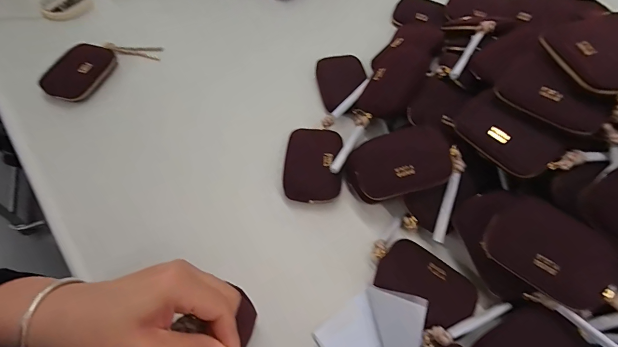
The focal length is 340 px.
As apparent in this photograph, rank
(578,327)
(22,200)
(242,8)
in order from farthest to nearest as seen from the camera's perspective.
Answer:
(22,200) > (242,8) > (578,327)

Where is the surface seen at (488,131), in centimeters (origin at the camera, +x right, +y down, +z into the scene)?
(21.5, -5.1, 40.0)

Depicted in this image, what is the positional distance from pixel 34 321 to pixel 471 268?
0.44m

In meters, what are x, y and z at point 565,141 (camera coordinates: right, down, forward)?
(0.289, -0.036, 0.375)

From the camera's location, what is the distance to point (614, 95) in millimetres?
346

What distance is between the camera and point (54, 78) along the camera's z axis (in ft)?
1.81

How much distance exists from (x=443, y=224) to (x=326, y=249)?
16.6cm

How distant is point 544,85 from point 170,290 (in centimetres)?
43.0

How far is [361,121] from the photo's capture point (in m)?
0.51

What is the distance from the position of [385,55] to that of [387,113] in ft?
0.41

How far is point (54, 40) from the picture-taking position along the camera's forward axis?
70.6 centimetres

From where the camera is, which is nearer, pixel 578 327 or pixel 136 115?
pixel 578 327

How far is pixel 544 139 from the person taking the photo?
37.9cm

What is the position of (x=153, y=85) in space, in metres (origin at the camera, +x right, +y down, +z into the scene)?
(-0.291, -0.167, 0.640)

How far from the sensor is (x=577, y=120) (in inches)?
14.35

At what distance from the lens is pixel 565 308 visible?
1.147 feet

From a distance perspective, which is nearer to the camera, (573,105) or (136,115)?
(573,105)

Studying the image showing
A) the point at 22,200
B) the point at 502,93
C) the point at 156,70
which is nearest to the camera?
the point at 502,93

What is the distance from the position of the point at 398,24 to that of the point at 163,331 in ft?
2.17

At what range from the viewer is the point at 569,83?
0.36 m

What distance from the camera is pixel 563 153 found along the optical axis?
1.235ft

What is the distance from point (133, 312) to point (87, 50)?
542 millimetres

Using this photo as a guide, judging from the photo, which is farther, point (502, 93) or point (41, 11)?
point (41, 11)
